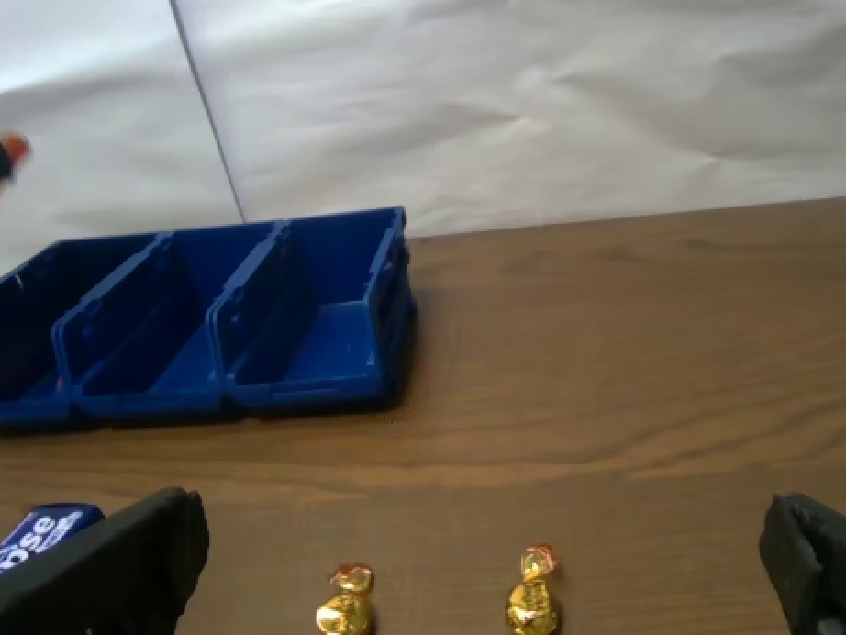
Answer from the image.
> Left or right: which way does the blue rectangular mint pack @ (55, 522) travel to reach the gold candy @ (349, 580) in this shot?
right
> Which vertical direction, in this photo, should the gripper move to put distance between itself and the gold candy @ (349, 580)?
up
